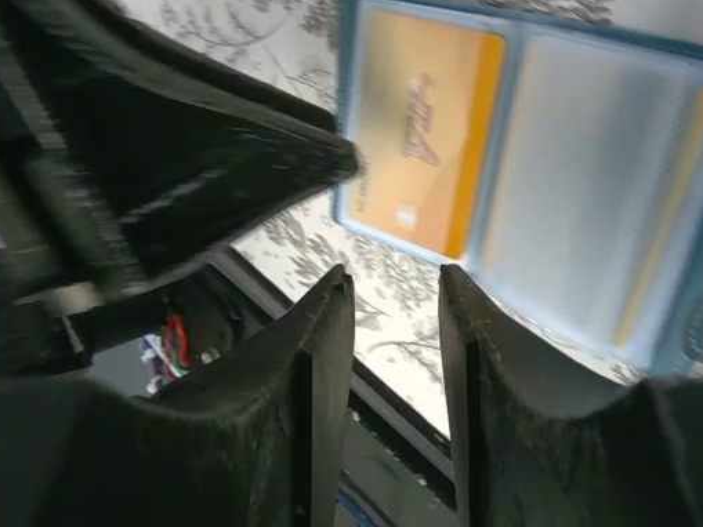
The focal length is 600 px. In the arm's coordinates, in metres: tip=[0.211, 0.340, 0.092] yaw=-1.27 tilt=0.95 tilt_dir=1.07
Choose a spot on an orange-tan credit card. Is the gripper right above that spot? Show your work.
Orange-tan credit card: at (412, 61)
Spot straight below the gripper: (569, 211)
Offset right in the picture ≈ -0.060 m
Offset up in the picture ≈ 0.051 m
Picture right, in the arm's axes = (cos(yaw), sin(yaw)) = (cos(-1.27), sin(-1.27)) = (0.296, -0.955)
Picture up, in the arm's axes = (-sin(yaw), cos(yaw)) = (0.955, 0.296)
Move = offset right × picture right + offset up × picture up = -0.060 × (0.296, -0.955) + 0.051 × (0.955, 0.296) = (0.031, 0.072) m
Target = tip + move = (0.211, 0.340) + (0.031, 0.072) = (0.242, 0.412) m
Length of the move = √(0.031² + 0.072²) = 0.078 m
Lined up (within 0.02 m)? 0.078 ≥ 0.02, so no
